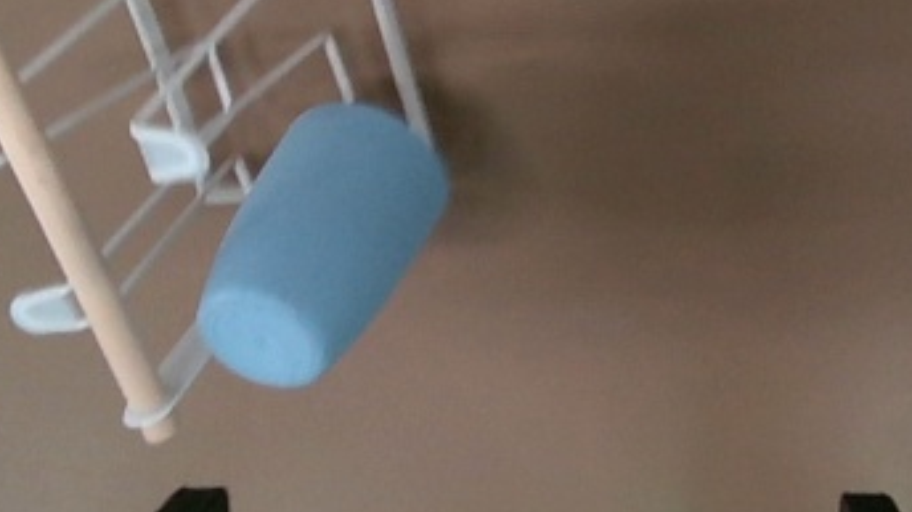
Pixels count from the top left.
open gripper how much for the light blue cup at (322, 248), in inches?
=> It's about 2.7 in across.
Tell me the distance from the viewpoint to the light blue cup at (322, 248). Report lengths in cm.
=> Looks like 39.1 cm.
